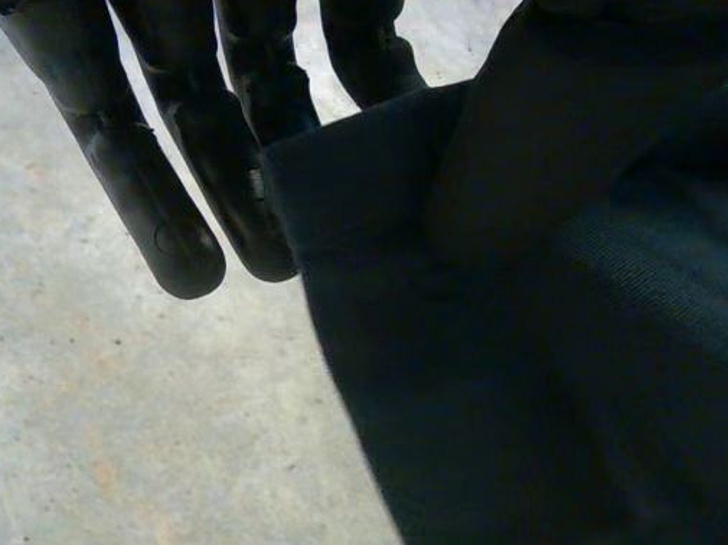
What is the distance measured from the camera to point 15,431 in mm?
669

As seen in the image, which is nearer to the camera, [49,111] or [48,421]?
[48,421]

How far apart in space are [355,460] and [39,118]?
2.184 ft

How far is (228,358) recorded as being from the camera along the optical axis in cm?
75.4

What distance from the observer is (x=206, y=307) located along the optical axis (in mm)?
765

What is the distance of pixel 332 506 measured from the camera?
701 millimetres

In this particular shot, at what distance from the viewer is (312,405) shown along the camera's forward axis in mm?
744

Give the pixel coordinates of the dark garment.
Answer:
[593, 371]

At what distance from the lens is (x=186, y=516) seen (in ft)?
2.223

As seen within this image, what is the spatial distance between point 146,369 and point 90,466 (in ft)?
0.441

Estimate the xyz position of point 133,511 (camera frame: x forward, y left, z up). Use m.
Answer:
(0.672, 0.284, -0.294)

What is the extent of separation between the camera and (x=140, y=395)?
704 mm

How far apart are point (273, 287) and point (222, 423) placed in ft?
0.641

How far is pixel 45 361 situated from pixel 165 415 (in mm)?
168

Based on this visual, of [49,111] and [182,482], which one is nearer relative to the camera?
[182,482]

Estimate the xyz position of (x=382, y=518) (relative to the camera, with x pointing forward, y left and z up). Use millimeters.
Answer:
(702, -23, -308)

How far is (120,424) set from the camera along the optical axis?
2.272 feet
